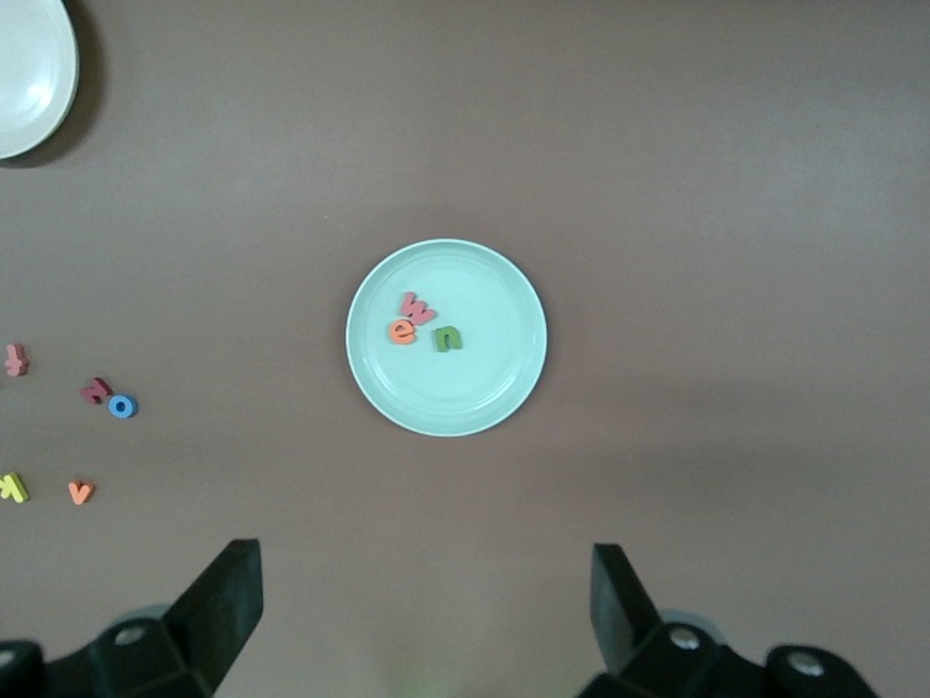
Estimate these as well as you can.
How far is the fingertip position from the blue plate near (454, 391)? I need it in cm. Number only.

42.3

